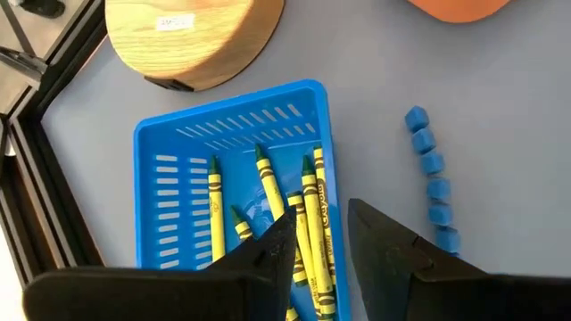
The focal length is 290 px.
Work out how far the surface at (269, 77) is from the blue tray near (178, 143). Use a full sentence. The straight-line distance between the surface at (269, 77) and the blue tray near (178, 143) is 7.5 centimetres.
Could you estimate how far the blue tray near (178, 143) is from the camera? Use a full sentence. In this image, the depth of the blue tray near (178, 143) is roughly 17.9 centimetres.
what depth is the surface at (102, 246) at
Use a full sentence. From the viewpoint of this photo, the surface at (102, 246) is 25.0 centimetres away.
Calculate the distance from the surface at (129, 235) to the surface at (153, 167). Use a full sentence. In the real scene, the surface at (129, 235) and the surface at (153, 167) are separated by 10.5 centimetres, point to point.
Now determine: the surface at (269, 77) or the surface at (260, 118), which is farther from the camera? Use a full sentence. Of the surface at (269, 77) and the surface at (260, 118), the camera is farther from the surface at (269, 77).
